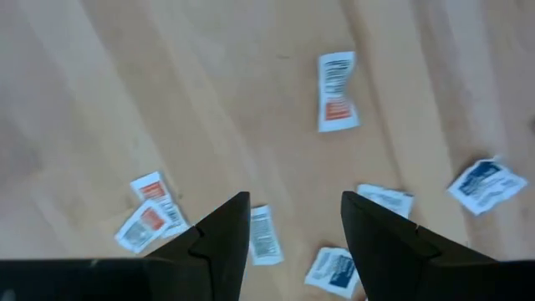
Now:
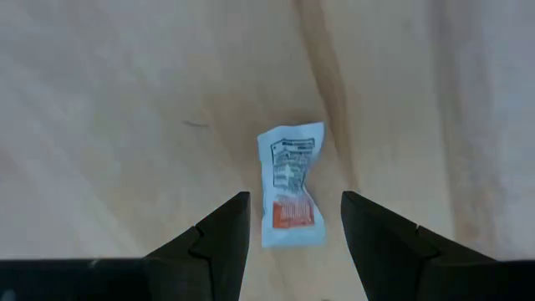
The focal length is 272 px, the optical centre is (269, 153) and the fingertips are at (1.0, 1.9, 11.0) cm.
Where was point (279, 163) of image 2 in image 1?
[328, 77]
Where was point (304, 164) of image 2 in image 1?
[343, 75]
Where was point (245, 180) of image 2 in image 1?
[308, 92]
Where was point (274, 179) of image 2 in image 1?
[325, 87]
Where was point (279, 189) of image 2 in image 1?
[329, 94]
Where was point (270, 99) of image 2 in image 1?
[323, 38]
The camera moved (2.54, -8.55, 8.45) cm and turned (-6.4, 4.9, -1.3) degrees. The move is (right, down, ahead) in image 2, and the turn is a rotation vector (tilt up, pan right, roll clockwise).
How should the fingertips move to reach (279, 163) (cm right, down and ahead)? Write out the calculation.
Match in image 1: (328, 77)
Lens distortion: small
Without the rotation = (328, 77) rotated by (6.4, -4.9, 1.3) degrees = (308, 46)
Disparity in y = 46 − 163 = -117 px
Pixels from centre = 46 − 153 = -107 px
Depth = (focal length × move down − pixels from centre × move ahead) ÷ disparity = (272 × (-8.55) − (-107) × 8.45) ÷ (-117) = (-2325.6 − (-904.15)) ÷ (-117) = -1421.45 ÷ (-117) = 12.1 cm
Right of the camera = (x − centre x) × depth ÷ focal length = (279 − 269) × 12.1 ÷ 272 = 0.4 cm
Down from the camera = (y − centre y) × depth ÷ focal length = (163 − 153) × 12.1 ÷ 272 = 0.4 cm
Offset = (right, down, depth) − fingertips = (0.4, 0.4, 12.1) − (1.0, 1.9, 11.0) = (-0.6, -1.5, 1.1) cm
Between the fingers? no
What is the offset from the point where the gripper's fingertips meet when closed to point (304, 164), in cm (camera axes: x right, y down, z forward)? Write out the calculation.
Match in image 1: (343, 75)
Lens distortion: small
Without the rotation = (343, 75) rotated by (6.4, -4.9, 1.3) degrees = (323, 44)
Disparity in y = 44 − 164 = -120 px
Pixels from centre = 44 − 153 = -109 px
Depth = (focal length × move down − pixels from centre × move ahead) ÷ disparity = (272 × (-8.55) − (-109) × 8.45) ÷ (-120) = (-2325.6 − (-921.05)) ÷ (-120) = -1404.55 ÷ (-120) = 11.7 cm
Right of the camera = (x − centre x) × depth ÷ focal length = (304 − 269) × 11.7 ÷ 272 = 1.5 cm
Down from the camera = (y − centre y) × depth ÷ focal length = (164 − 153) × 11.7 ÷ 272 = 0.5 cm
Offset = (right, down, depth) − fingertips = (1.5, 0.5, 11.7) − (1.0, 1.9, 11.0) = (0.5, -1.4, 0.7) cm
Between the fingers? maybe
